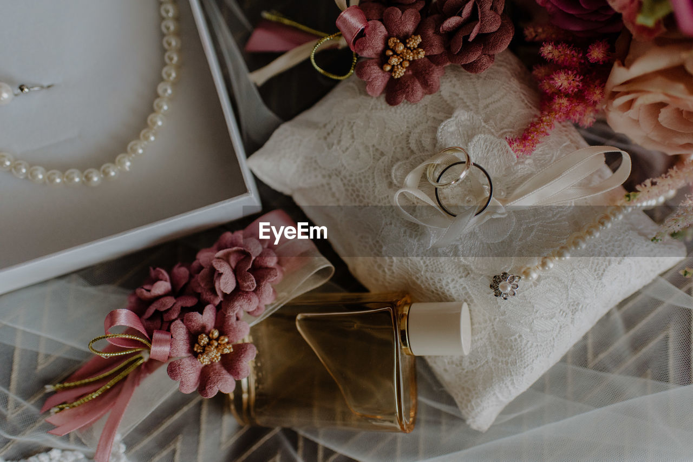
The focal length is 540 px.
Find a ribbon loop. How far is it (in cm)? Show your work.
Location: (569, 177)
Opposite edges: (502, 202), (630, 158)
Size in pixels = sqrt((630 - 502)**2 + (202 - 158)**2) = 135 px
Physical size ~ 4.8 cm
Distance from the camera = focal length * physical size / size in pixels = 540 * 4.8 / 135 = 19.2 cm
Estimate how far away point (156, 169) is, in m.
0.243
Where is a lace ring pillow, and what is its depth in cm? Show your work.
Location: (478, 252)
Opposite edges: (308, 110), (596, 318)
Size in pixels = sqrt((596 - 308)**2 + (318 - 110)**2) = 355 px
Physical size ~ 13.8 cm
Distance from the camera = focal length * physical size / size in pixels = 540 * 13.8 / 355 = 21.0 cm
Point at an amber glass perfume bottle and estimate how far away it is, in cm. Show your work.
Location: (345, 361)
Opposite edges: (230, 395), (468, 324)
Size in pixels = sqrt((468 - 230)**2 + (395 - 324)**2) = 248 px
Physical size ~ 10.2 cm
Distance from the camera = focal length * physical size / size in pixels = 540 * 10.2 / 248 = 22.2 cm
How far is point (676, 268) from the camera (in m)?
0.214
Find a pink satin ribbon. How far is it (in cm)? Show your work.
Location: (276, 37)
Opposite edges: (248, 39), (319, 35)
Size in pixels = sqrt((319 - 248)**2 + (39 - 35)**2) = 71 px
Physical size ~ 3.4 cm
Distance from the camera = focal length * physical size / size in pixels = 540 * 3.4 / 71 = 25.9 cm
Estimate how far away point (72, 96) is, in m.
0.242
